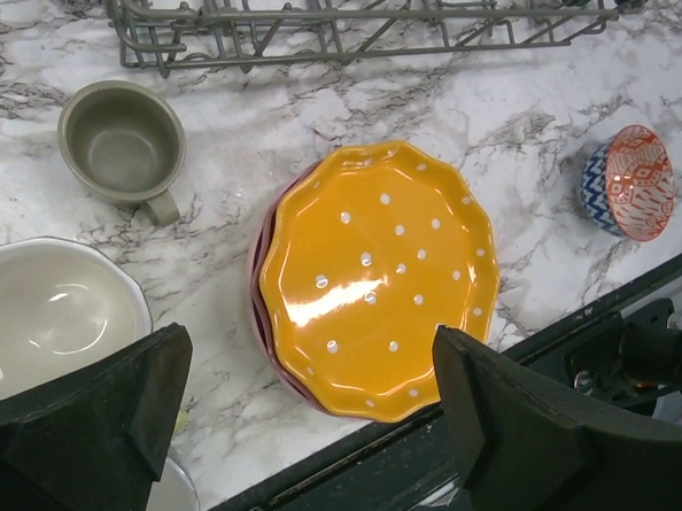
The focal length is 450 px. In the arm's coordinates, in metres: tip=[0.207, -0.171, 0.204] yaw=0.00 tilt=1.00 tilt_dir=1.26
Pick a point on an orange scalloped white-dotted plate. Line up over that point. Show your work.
Orange scalloped white-dotted plate: pixel (381, 255)
Where the gripper would land: (205, 321)
Offset right in the picture ≈ 0.116 m
Offset up in the picture ≈ 0.047 m
Picture right, in the arm's axes = (cos(yaw), sin(yaw)) = (cos(0.00), sin(0.00)) = (1.000, 0.000)
Picture up, in the arm's axes = (-sin(yaw), cos(yaw)) = (0.000, 1.000)
Move = offset right × picture right + offset up × picture up = 0.116 × (1.000, 0.000) + 0.047 × (0.000, 1.000) = (0.116, 0.047) m
Goal = tip + move = (0.207, -0.171) + (0.116, 0.047) = (0.323, -0.124) m
Length of the move = √(0.116² + 0.047²) = 0.125 m
Lined up before moving (within 0.02 m)? 0.125 ≥ 0.02, so no
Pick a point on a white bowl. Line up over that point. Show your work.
White bowl: pixel (47, 307)
Where the gripper would land: (205, 321)
Offset right in the picture ≈ -0.098 m
Offset up in the picture ≈ 0.010 m
Picture right, in the arm's axes = (cos(yaw), sin(yaw)) = (cos(0.00), sin(0.00)) = (1.000, 0.000)
Picture up, in the arm's axes = (-sin(yaw), cos(yaw)) = (0.000, 1.000)
Move = offset right × picture right + offset up × picture up = -0.098 × (1.000, 0.000) + 0.010 × (0.000, 1.000) = (-0.098, 0.010) m
Goal = tip + move = (0.207, -0.171) + (-0.098, 0.010) = (0.109, -0.161) m
Length of the move = √((-0.098)² + 0.010²) = 0.099 m
Lined up before moving (within 0.02 m)? 0.099 ≥ 0.02, so no
